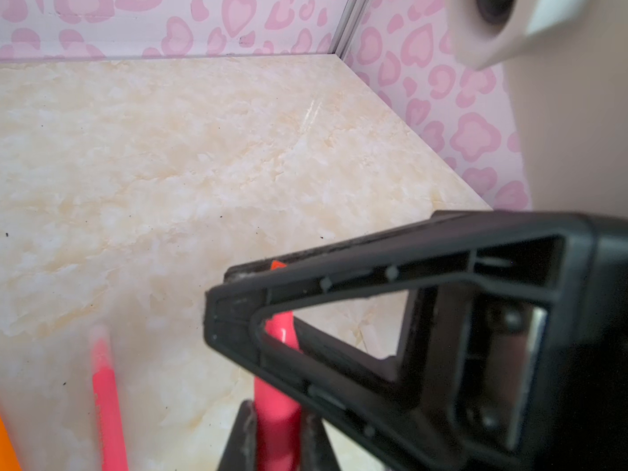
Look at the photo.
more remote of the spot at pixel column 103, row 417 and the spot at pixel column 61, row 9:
the spot at pixel column 61, row 9
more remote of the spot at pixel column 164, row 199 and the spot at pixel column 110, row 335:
the spot at pixel column 164, row 199
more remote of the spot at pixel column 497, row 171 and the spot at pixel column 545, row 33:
the spot at pixel column 497, row 171
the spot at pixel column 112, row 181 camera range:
31 centimeters
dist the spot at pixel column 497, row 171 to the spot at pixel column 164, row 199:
62 centimeters
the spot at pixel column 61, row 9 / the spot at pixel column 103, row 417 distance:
49 centimeters
